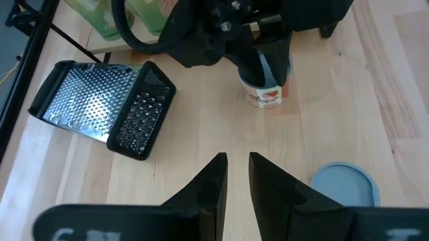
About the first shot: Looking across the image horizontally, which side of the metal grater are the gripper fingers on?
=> Right.
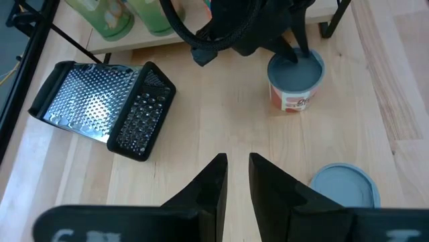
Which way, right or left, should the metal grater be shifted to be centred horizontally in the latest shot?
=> Right.
